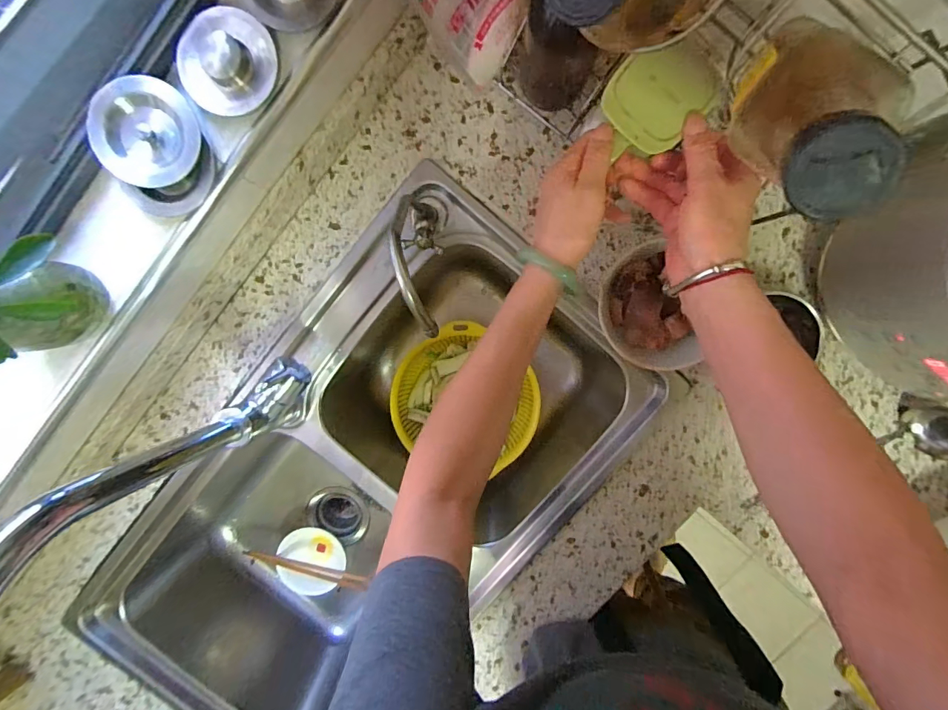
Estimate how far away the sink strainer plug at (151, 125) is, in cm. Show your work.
Opposite edges: (86, 132), (202, 132)
Physical size: about 9.7 cm
Apparent size = 202 - 86 = 116 px
Focal length: about 440 px
Distance = focal length * physical size / apparent size = 440 * 9.7 / 116 = 36.8 cm
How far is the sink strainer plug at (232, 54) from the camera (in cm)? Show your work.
Opposite edges: (226, 6), (226, 117)
Physical size: about 9.4 cm
Apparent size = 117 - 6 = 111 px
Distance = focal length * physical size / apparent size = 440 * 9.4 / 111 = 37.3 cm
